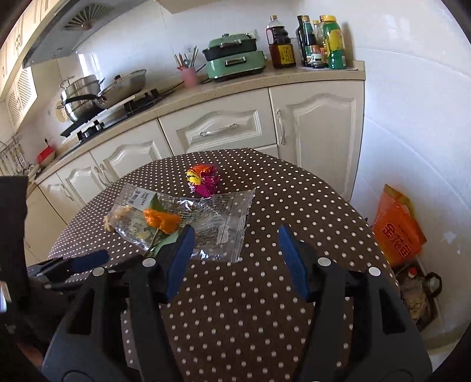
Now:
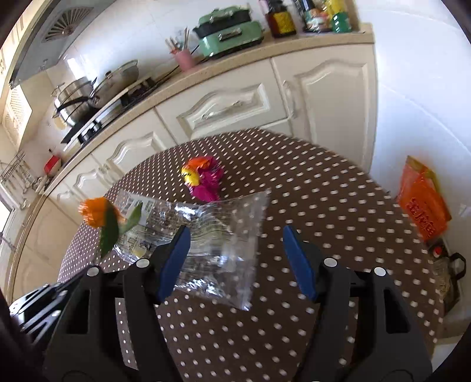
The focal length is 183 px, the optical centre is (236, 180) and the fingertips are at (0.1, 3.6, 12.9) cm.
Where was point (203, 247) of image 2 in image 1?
[201, 229]
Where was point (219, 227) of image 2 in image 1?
[215, 215]
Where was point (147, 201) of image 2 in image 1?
[153, 194]
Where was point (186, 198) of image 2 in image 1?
[187, 196]
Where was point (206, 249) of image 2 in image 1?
[204, 231]
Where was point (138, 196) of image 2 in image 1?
[145, 190]
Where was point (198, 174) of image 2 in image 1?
[200, 176]
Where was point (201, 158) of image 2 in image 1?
[203, 165]
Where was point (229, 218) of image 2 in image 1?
[224, 210]
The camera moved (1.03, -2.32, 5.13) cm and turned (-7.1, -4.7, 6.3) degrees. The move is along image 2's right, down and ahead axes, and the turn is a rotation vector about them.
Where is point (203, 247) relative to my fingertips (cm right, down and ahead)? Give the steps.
In image 1: (201, 229)
Lens distortion: small
With the camera's turn undone = (201, 229) rotated by (7.1, 4.7, -6.3) degrees = (221, 208)
Shift in y = 208 - 247 = -39 px
Pixels from centre = 208 - 180 = 28 px
Depth = (focal length · move down - pixels from centre · move ahead) / shift = (183 · (-2.32) - 28 · 5.13) / (-39) = (-424.56 - 143.64) / (-39) = -568.2 / (-39) = 14.6 cm
Right of the camera ≈ -2.8 cm
Down from the camera ≈ 5.6 cm
Offset = (right, down, depth) - fingertips = (-2.8, 5.6, 14.6) - (0.1, 3.6, 12.9) = (-2.9, 2.0, 1.7) cm
Between the fingers? no
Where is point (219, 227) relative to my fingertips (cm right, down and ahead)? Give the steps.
In image 1: (215, 215)
Lens distortion: small
With the camera's turn undone = (215, 215) rotated by (7.1, 4.7, -6.3) degrees = (233, 193)
Shift in y = 193 - 227 = -34 px
Pixels from centre = 193 - 180 = 13 px
Depth = (focal length · move down - pixels from centre · move ahead) / shift = (183 · (-2.32) - 13 · 5.13) / (-34) = (-424.56 - 66.69) / (-34) = -491.25 / (-34) = 14.4 cm
Right of the camera = (x - centre x) · depth / focal length = (219 - 236) · 14.4 / 183 = -1.3 cm
Down from the camera = (y - centre y) · depth / focal length = (227 - 180) · 14.4 / 183 = 3.7 cm
Offset = (right, down, depth) - fingertips = (-1.3, 3.7, 14.4) - (0.1, 3.6, 12.9) = (-1.4, 0.1, 1.5) cm
Between the fingers? maybe
